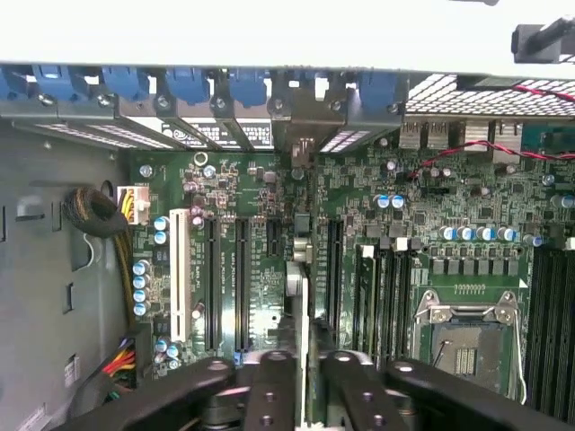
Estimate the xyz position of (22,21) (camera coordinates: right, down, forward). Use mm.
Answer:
(-61, -46, 82)

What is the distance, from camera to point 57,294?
170mm

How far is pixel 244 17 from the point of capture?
0.269 feet

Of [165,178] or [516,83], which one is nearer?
[516,83]

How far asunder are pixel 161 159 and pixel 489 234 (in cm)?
22.2

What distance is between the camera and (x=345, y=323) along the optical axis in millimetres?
242

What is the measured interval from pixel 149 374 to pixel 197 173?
138mm

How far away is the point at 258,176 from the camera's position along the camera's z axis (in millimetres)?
234

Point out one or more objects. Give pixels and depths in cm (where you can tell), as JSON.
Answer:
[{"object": "motherboard", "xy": [448, 207], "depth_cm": 23.9}, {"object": "gpu", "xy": [299, 296]}]

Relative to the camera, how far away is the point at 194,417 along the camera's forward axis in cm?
9.3

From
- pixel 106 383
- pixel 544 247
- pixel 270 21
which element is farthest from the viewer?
pixel 544 247

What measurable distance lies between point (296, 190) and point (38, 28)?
0.169 m

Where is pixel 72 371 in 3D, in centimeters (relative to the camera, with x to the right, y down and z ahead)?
(-11.2, 8.0, 18.3)

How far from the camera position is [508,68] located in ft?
0.279

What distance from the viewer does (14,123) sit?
0.134m

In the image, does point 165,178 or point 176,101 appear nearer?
point 176,101

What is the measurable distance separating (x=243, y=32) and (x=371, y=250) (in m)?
0.163

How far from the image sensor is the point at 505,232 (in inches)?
9.19
